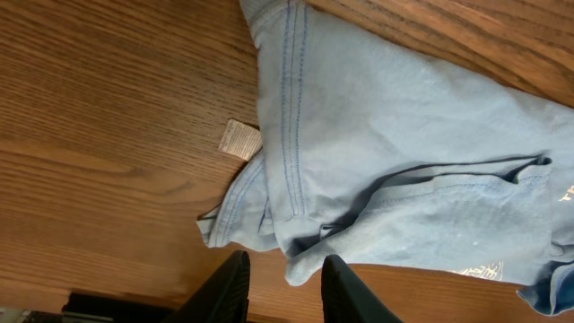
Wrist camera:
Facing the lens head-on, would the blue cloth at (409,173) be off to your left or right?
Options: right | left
left
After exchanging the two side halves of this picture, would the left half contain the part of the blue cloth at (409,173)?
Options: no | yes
yes
